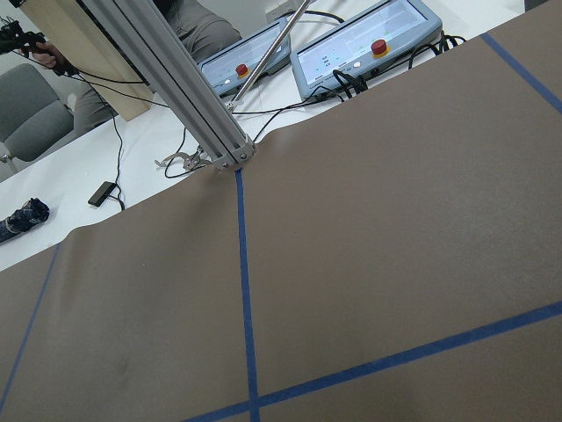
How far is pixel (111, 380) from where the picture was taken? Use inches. About 19.7 inches from the camera.
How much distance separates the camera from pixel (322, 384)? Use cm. Estimated at 37.4 centimeters.
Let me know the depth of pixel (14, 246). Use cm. It's 110.0 centimeters away.
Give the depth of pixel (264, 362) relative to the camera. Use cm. It's about 41.5 centimeters away.
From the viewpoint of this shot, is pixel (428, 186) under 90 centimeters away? Yes.
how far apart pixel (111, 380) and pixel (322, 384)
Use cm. Roughly 28.3 centimeters.
